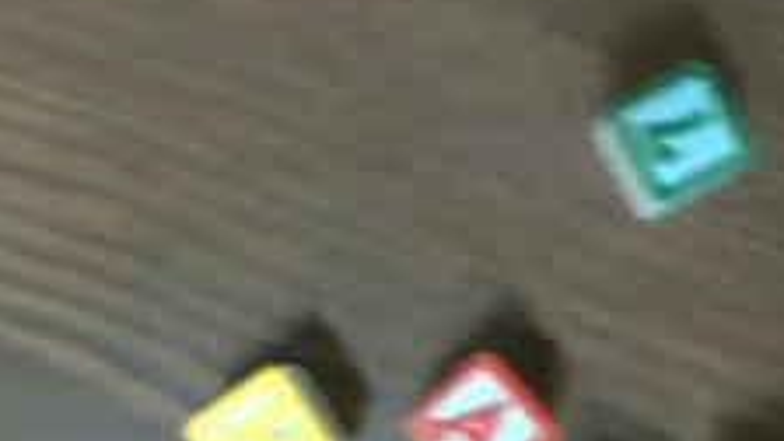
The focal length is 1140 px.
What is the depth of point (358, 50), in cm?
33.3
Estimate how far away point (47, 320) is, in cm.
33.0
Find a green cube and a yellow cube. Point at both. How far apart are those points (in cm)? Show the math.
Green cube: at (673, 145), depth ≈ 30.1 cm
Yellow cube: at (264, 435), depth ≈ 29.7 cm
Gap in the image plane ≈ 13.2 cm
Depth gap = 30.1 - 29.7 = 0.4 cm
Total distance = √(gap in the image plane² + depth gap²) = √(13.2² + 0.4²) = 13.2 cm
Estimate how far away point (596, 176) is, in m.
0.331
